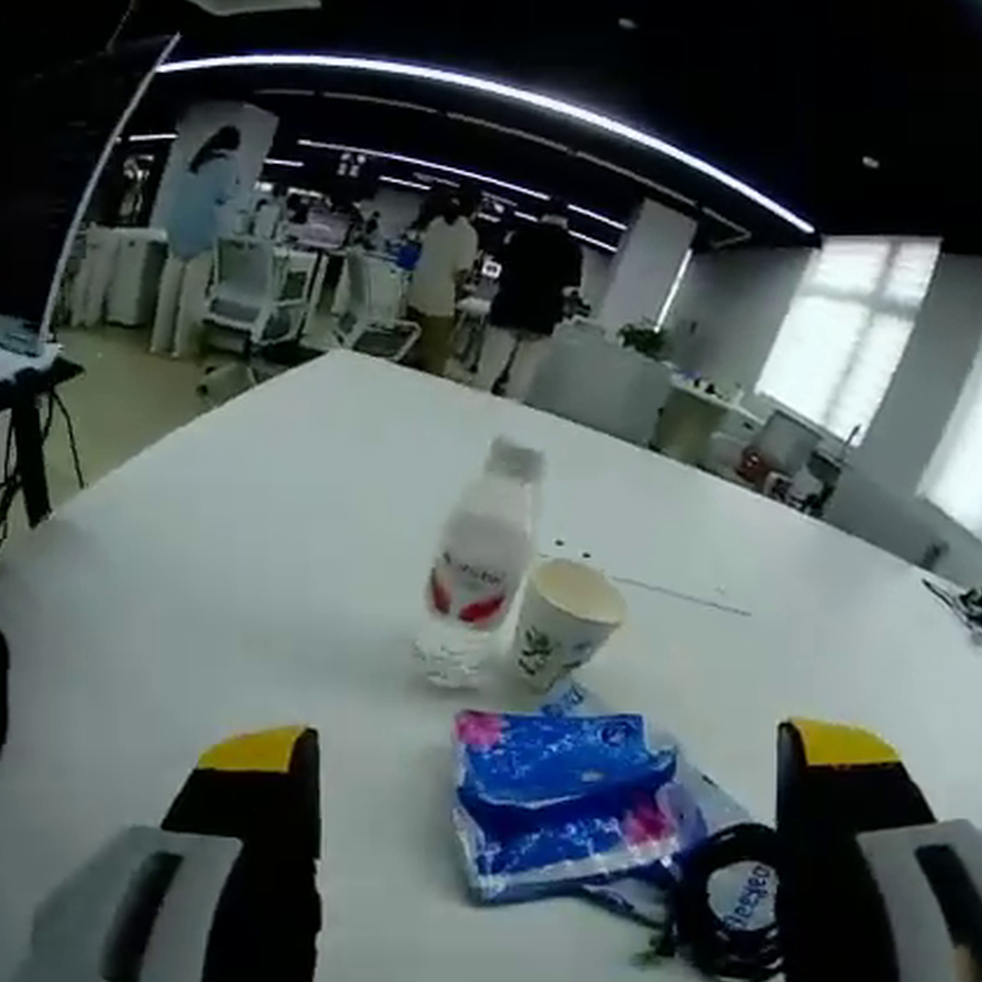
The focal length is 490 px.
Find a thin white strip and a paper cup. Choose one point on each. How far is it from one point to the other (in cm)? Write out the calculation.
Thin white strip: at (542, 101), depth ~ 303.9 cm
Paper cup: at (572, 612), depth ~ 31.2 cm
Difference in the image plane ~ 353.6 cm
Depth difference = 303.9 - 31.2 = 272.7 cm
Distance = sqrt(difference in the image plane**2 + depth difference**2) = sqrt(353.6**2 + 272.7**2) = 446.5 cm
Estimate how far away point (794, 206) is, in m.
3.436
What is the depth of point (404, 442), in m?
0.657
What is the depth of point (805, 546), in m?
0.944
